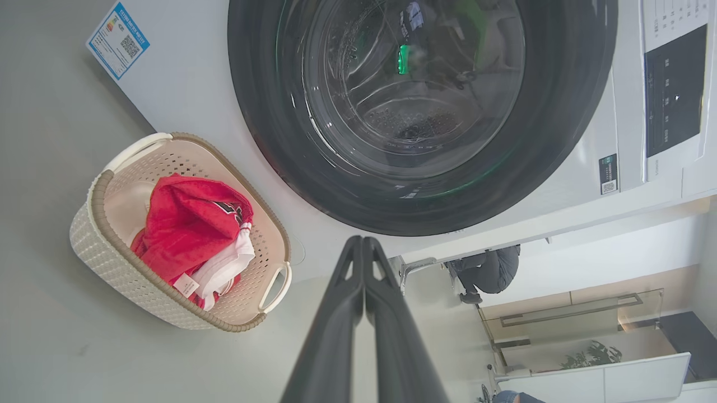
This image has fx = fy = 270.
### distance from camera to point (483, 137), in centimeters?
approximately 40.2 cm

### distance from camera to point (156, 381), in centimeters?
approximately 40.7 cm

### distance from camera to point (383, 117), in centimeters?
approximately 43.4 cm

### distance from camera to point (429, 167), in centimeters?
approximately 43.2 cm

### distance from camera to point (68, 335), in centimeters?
approximately 31.9 cm

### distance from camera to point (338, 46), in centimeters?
approximately 38.7 cm

